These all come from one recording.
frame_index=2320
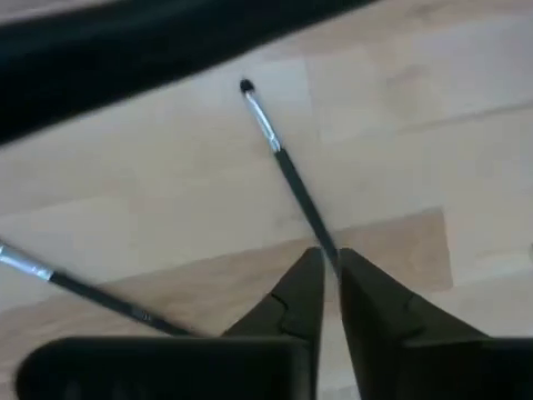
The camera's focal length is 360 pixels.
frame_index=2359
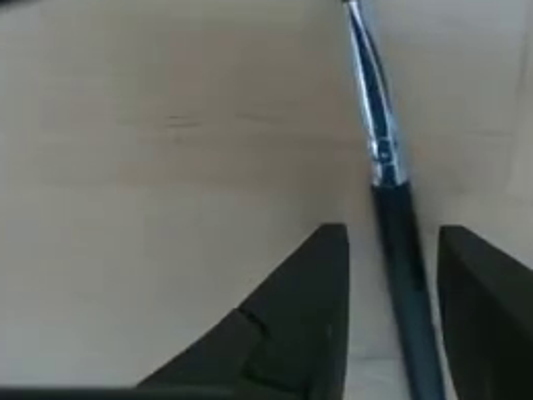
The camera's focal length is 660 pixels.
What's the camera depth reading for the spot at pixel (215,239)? roughly 11.3 centimetres
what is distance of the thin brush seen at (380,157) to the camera roughly 10.8 centimetres
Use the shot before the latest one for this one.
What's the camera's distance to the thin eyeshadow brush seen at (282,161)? roughly 17.6 centimetres
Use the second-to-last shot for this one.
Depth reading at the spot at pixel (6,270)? roughly 19.2 centimetres
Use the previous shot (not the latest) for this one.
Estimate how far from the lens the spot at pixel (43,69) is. roughly 17.5 centimetres
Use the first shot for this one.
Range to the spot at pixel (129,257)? roughly 18.8 centimetres
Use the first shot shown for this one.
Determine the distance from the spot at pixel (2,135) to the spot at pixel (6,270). roughly 6.7 centimetres
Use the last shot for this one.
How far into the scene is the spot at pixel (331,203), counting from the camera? roughly 11.1 centimetres
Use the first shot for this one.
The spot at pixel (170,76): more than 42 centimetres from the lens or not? no
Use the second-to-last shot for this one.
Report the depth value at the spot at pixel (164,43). roughly 17.1 centimetres
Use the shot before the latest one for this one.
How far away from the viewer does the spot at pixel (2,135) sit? roughly 18.1 centimetres
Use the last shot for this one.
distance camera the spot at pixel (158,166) roughly 10.9 centimetres
